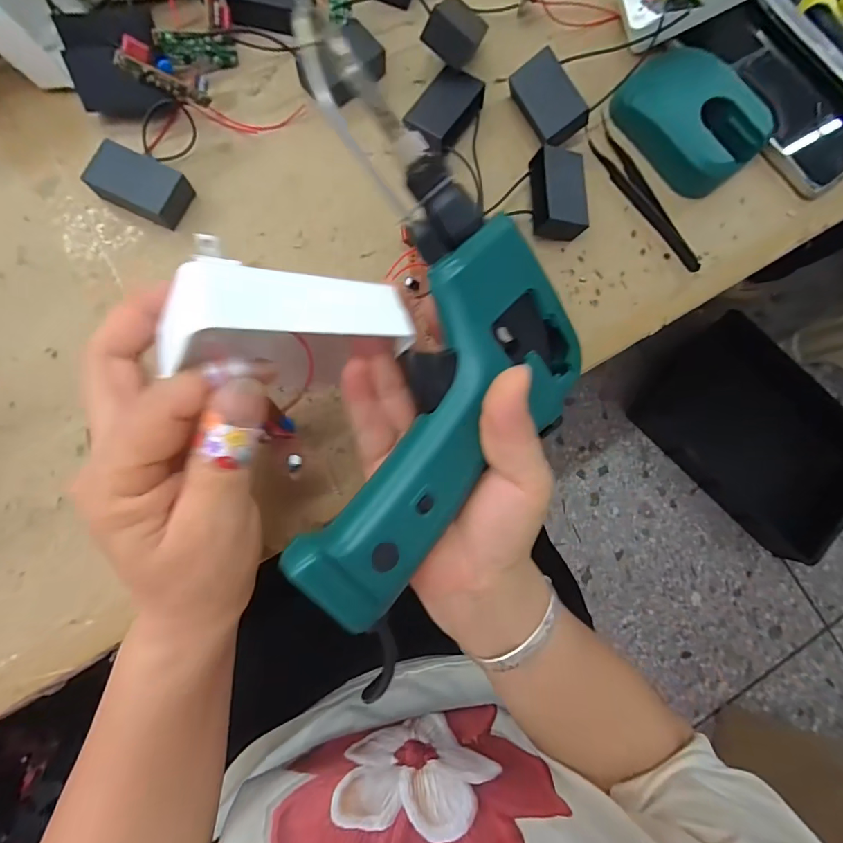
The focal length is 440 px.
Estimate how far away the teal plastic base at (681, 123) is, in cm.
28.3
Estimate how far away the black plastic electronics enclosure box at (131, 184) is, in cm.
25.3
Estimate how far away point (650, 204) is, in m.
0.280
